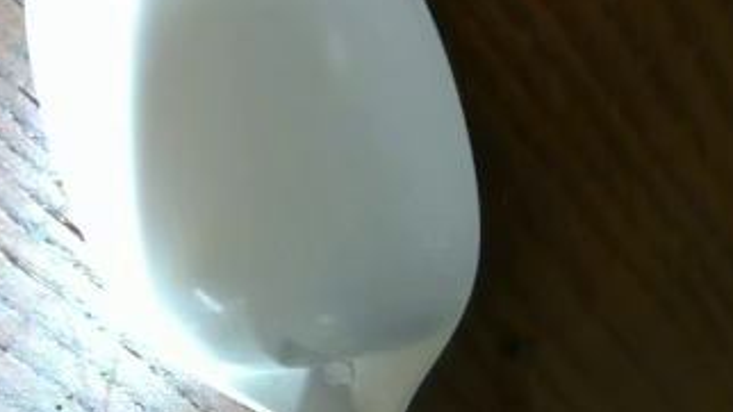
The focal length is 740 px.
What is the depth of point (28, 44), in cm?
6.4
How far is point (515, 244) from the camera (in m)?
0.075
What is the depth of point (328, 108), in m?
0.066
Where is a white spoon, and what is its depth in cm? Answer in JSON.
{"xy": [251, 105], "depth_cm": 6.6}
